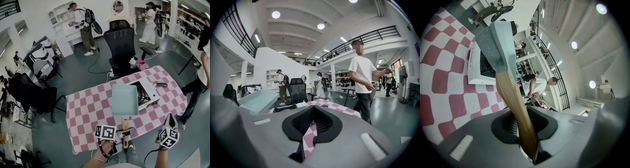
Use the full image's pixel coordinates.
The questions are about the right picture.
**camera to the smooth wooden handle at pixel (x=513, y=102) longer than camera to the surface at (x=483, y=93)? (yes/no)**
No.

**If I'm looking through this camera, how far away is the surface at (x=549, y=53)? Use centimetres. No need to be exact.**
399cm.

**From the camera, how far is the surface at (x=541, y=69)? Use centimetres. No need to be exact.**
404cm.

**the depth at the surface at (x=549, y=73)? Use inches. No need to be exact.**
134in.

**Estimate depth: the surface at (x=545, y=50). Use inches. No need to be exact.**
162in.

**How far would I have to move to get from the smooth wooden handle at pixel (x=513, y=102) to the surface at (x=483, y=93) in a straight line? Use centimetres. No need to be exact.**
27cm.

